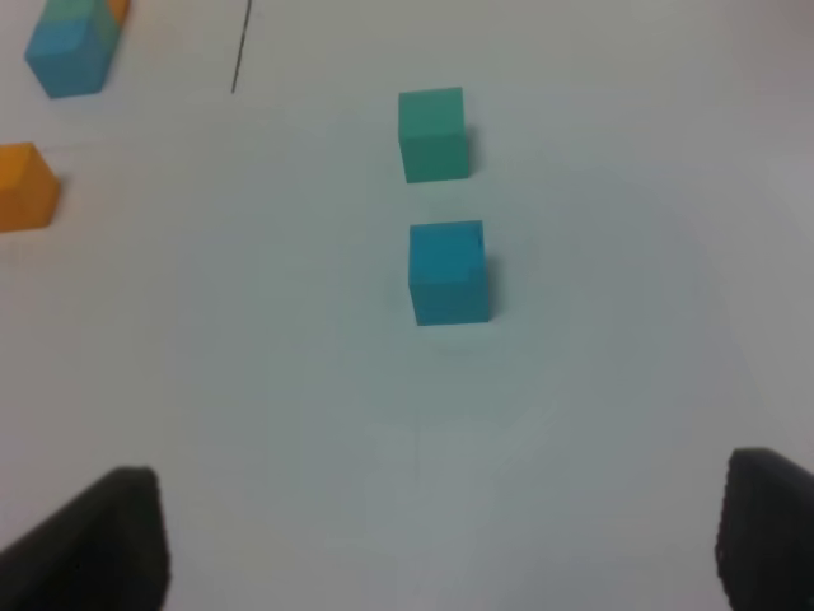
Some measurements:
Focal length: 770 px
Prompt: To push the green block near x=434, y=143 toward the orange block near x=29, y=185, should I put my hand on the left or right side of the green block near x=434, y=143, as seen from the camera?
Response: right

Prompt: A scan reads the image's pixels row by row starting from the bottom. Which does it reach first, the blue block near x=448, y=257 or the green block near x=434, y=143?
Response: the blue block

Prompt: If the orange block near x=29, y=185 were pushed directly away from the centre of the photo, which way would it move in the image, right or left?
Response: left

